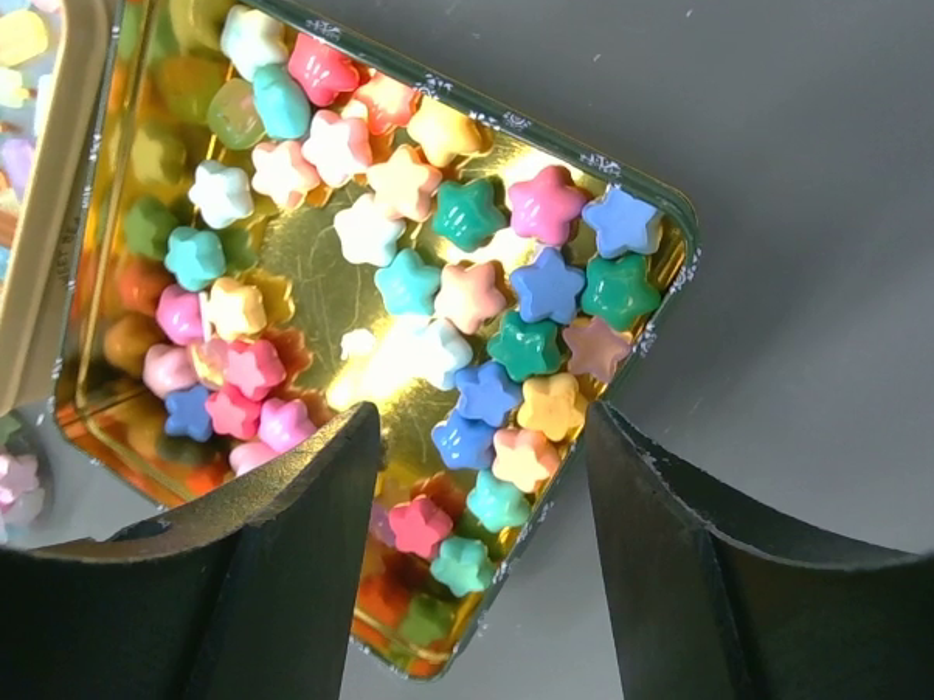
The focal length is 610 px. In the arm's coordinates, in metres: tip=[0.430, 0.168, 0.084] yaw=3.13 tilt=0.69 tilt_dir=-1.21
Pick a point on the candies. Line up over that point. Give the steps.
Candies: at (466, 289)
Going straight down, the gripper lands at: (524, 364)
Error right in the image ≈ -0.020 m
Error up in the image ≈ 0.022 m
Image right, in the arm's axes = (cos(yaw), sin(yaw)) = (cos(3.13), sin(3.13)) = (-1.000, 0.012)
Image up, in the arm's axes = (-sin(yaw), cos(yaw)) = (-0.012, -1.000)
Move = error right * image right + error up * image up = -0.020 * (-1.000, 0.012) + 0.022 * (-0.012, -1.000) = (0.020, -0.022) m
New position = tip + move = (0.430, 0.168) + (0.020, -0.022) = (0.450, 0.146) m
Distance to move = sqrt(0.020^2 + (-0.022)^2) = 0.030 m
Lined up before moving (within 0.02 m)? 0.030 >= 0.02, so no
